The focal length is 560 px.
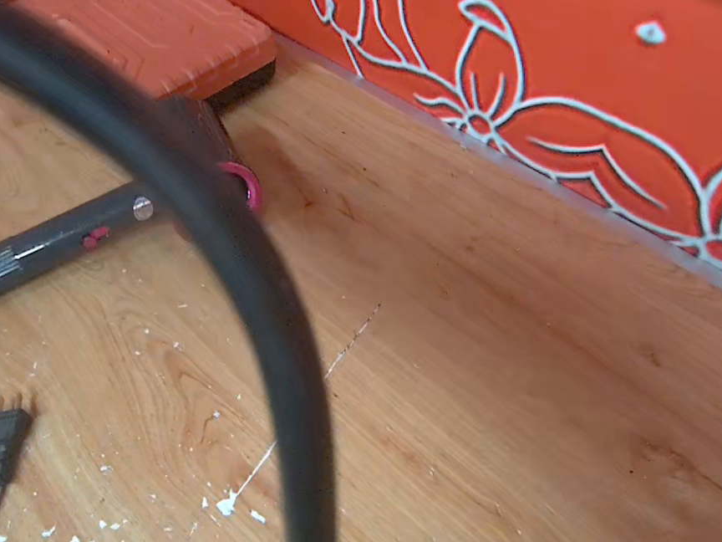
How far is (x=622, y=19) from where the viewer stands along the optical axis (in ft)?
1.402

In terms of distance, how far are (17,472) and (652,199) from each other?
0.519m

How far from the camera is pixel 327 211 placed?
1.626 ft

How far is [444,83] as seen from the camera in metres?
0.572

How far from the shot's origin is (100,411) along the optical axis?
0.378 meters

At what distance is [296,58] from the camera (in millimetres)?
642

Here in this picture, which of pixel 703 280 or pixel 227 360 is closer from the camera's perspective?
pixel 227 360

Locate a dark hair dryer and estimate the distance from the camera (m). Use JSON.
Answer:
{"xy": [65, 232], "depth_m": 0.431}

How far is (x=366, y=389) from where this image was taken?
0.392 m

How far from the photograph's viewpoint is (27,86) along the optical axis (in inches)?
1.90

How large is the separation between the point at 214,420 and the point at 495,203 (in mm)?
293

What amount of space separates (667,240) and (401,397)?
0.917 ft

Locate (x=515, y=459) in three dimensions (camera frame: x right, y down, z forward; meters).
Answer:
(0.097, 0.111, 0.363)

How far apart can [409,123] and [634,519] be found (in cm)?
37.5

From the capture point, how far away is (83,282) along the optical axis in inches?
17.52

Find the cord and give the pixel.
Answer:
[153,144]

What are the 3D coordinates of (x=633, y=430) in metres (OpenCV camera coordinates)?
(0.176, 0.096, 0.376)

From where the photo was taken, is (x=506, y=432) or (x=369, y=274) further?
(x=369, y=274)

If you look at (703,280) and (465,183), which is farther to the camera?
(465,183)
